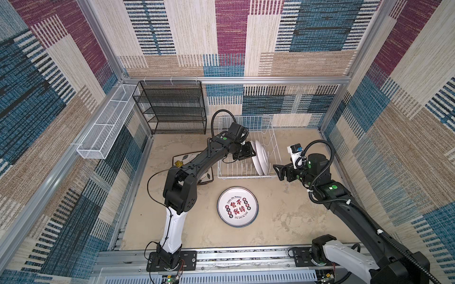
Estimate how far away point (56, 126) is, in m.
0.591
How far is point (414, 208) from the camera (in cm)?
65.0
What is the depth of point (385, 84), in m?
0.754
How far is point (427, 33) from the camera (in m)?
0.589
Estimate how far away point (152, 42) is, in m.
0.815
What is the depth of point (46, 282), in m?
0.554
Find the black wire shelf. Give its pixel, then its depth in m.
(168, 107), 1.112 m
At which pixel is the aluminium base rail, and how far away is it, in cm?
(266, 266), 74.1 cm
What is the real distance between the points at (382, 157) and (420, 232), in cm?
29.7
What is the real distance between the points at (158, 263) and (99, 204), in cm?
36.2
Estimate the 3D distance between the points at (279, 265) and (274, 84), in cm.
88.9
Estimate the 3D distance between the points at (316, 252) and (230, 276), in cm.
34.3
